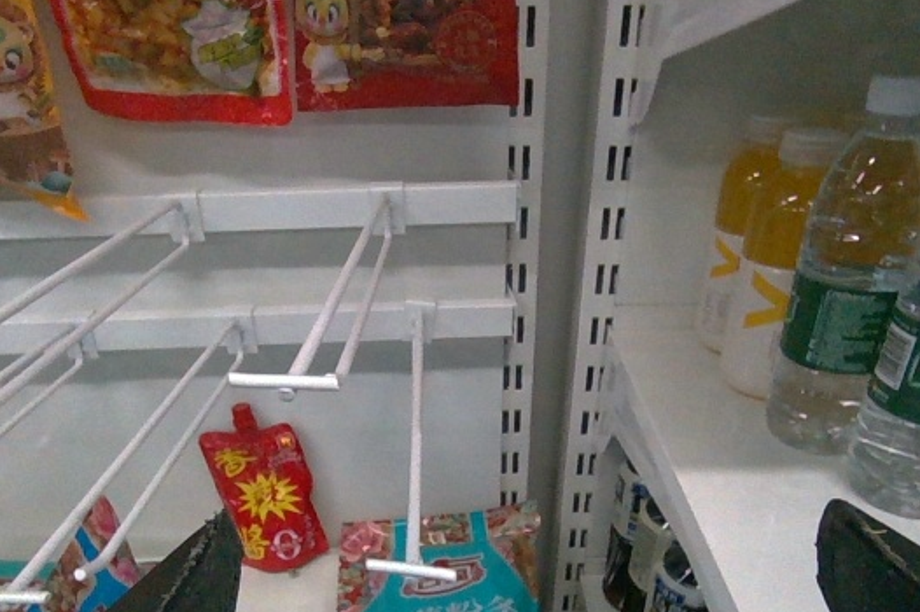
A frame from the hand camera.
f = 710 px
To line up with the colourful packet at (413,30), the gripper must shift left.
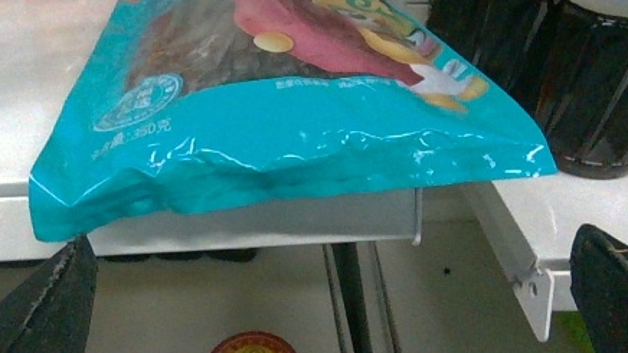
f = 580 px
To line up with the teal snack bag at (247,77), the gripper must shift left.
